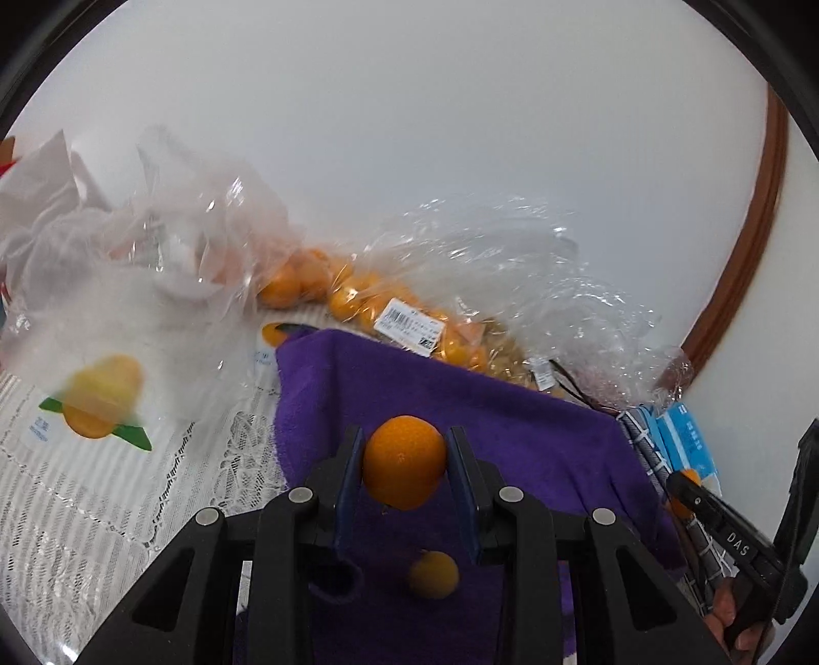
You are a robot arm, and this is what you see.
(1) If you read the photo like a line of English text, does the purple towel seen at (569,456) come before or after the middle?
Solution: after
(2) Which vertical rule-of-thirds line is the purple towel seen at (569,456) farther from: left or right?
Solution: left
